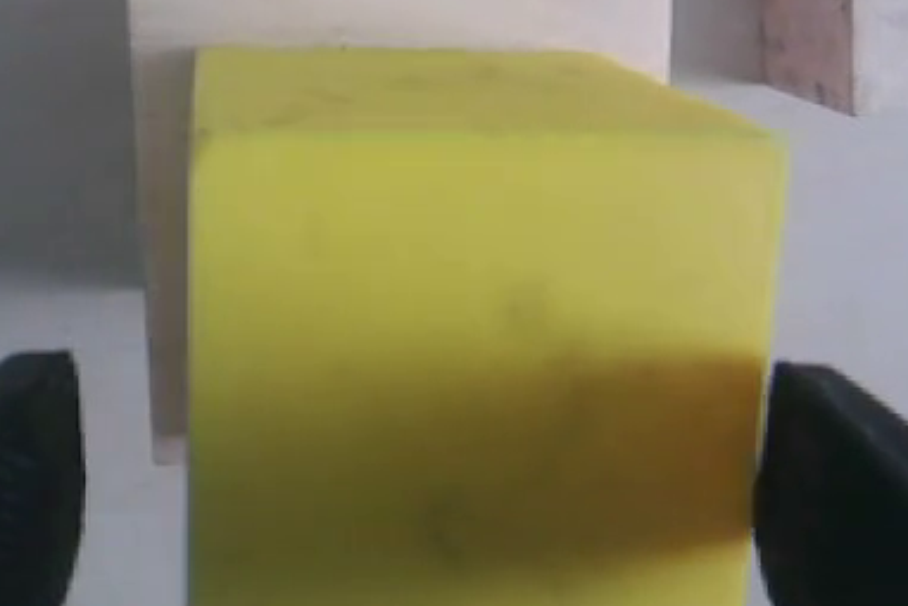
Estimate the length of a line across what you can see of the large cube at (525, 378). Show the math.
Real size: about 5.6 cm
Opposite edges: (190, 377), (760, 380)
Apparent size = sqrt((760 - 190)^2 + (380 - 377)^2) = 570 px
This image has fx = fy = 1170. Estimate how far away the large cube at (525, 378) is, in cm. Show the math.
Distance from the camera = focal length * real size / apparent size = 1170 * 5.6 / 570 = 11.5 cm
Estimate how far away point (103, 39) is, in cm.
23.9
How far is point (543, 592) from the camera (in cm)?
11.9
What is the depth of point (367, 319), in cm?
11.1
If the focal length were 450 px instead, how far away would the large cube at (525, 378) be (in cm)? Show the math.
Distance from the camera = focal length * real size / apparent size = 450 * 5.6 / 570 = 4.4 cm
